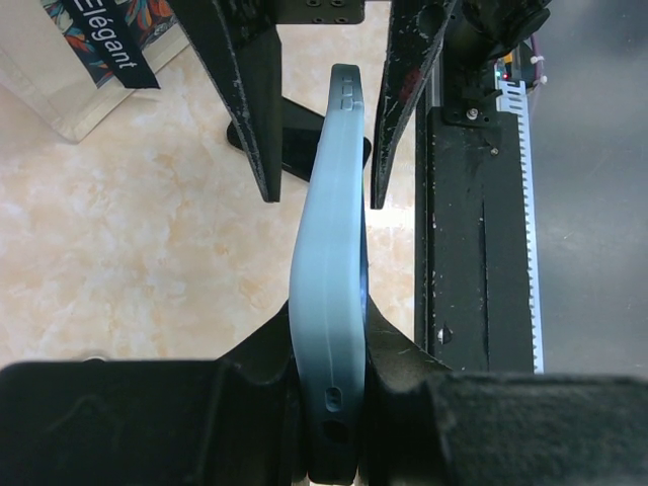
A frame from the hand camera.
How far are the pincers' tips from the patterned label seen at (92, 62)? A rough figure will do.

35 cm, roughly.

how far r the fingers from the case seen at (329, 253)
A rough figure will do.

Close to 8 cm.

